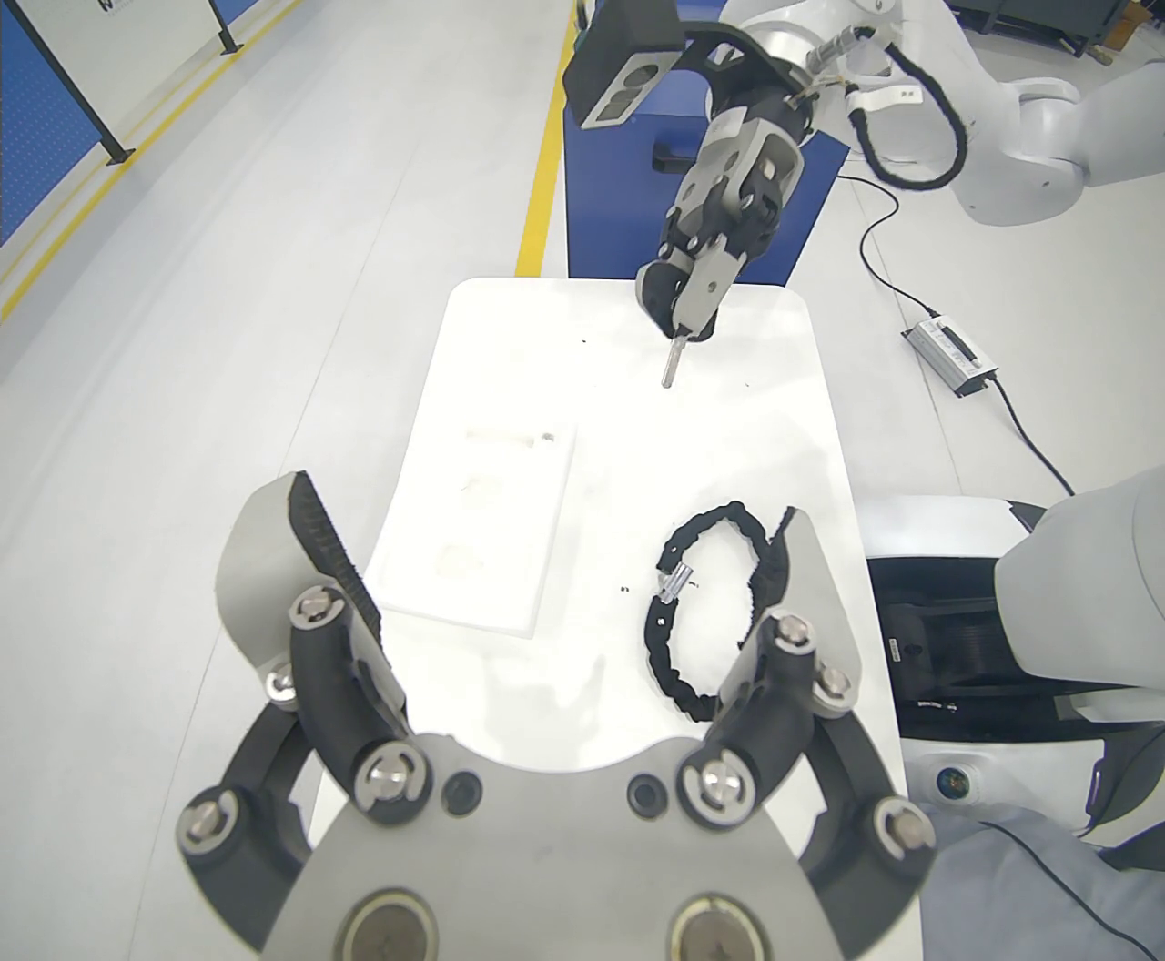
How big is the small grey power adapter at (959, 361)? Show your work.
True size ≈ 28.7 cm
Edges: (923, 321), (983, 388)
Apparent size = √((983 − 923)² + (388 − 321)²) = 90 px
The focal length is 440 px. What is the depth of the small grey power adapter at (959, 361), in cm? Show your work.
Depth = focal length × true size ÷ apparent size = 440 × 28.7 ÷ 90 = 140.3 cm
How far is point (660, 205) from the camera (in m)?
0.692
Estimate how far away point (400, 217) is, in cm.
185.4
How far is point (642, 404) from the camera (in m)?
0.632
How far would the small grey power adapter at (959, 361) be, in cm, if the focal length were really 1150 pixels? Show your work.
Depth = focal length × true size ÷ apparent size = 1150 × 28.7 ÷ 90 = 366.7 cm
